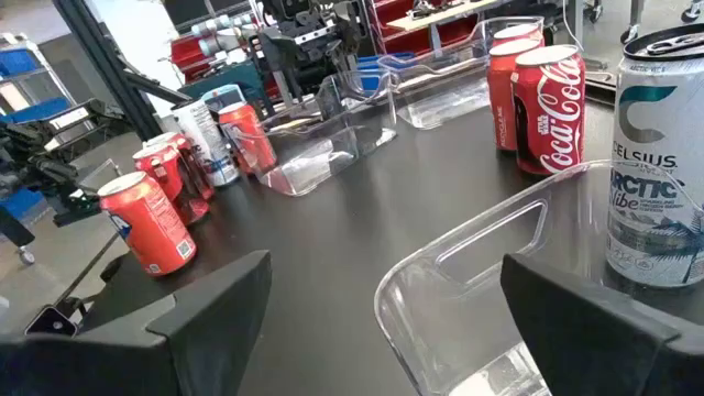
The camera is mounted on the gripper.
1. From the jaws, how far left or right is the red soda can @ (504, 53)?
15.6 cm right.
2. How much more must the gripper move forward for its fingers to be level with the silver can @ (656, 230)?
Approximately 10.1 cm.
3. To grab the silver can @ (656, 230), do I steer left or right?
Right.
4. Along the gripper's pointing direction, would the red soda can @ (504, 53) lie beyond a 40 cm advance?
No.
